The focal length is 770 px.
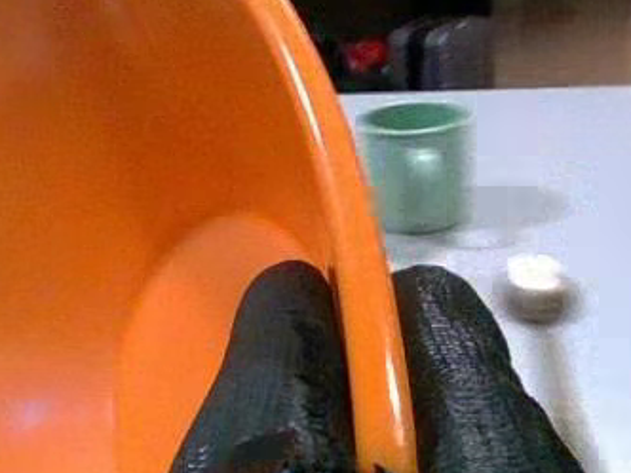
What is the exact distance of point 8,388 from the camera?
199 millimetres

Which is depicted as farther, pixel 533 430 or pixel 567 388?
pixel 567 388

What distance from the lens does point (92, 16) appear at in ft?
0.451

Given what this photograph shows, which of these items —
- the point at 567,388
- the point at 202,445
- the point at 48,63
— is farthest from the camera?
the point at 567,388

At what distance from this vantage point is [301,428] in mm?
61

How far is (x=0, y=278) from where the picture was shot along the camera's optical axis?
19.4 cm

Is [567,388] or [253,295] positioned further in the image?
[567,388]

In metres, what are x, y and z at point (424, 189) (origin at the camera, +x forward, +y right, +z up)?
(0.547, 0.075, 0.032)

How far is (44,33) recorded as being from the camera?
0.149 m

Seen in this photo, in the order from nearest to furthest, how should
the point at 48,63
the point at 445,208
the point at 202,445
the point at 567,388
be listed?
the point at 202,445
the point at 48,63
the point at 567,388
the point at 445,208

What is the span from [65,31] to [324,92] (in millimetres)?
88

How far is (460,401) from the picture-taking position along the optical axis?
0.218ft

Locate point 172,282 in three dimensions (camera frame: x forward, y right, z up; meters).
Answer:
(0.174, -0.032, -0.010)

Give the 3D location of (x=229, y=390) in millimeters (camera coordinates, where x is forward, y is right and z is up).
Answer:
(66, -7, -13)

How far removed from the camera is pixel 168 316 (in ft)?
0.575

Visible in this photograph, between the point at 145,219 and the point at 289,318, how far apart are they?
0.108m

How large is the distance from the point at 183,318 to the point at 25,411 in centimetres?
6.0

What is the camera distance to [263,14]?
0.082m

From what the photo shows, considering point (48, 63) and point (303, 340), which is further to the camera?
point (48, 63)

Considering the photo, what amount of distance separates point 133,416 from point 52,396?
0.089 ft

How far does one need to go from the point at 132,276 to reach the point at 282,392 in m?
0.127

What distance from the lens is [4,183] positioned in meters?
0.181

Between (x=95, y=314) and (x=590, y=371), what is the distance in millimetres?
288
